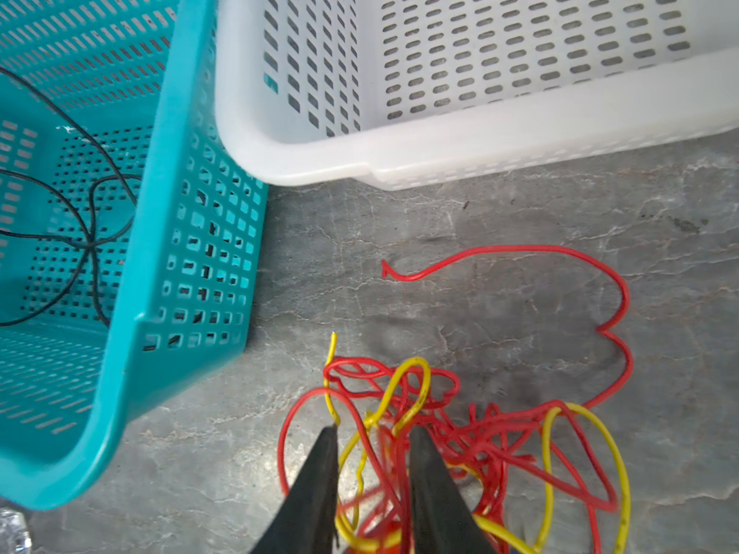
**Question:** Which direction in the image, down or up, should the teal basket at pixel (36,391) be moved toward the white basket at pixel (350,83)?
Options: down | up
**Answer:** up

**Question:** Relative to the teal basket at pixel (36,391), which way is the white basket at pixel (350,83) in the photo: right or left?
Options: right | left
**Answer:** right

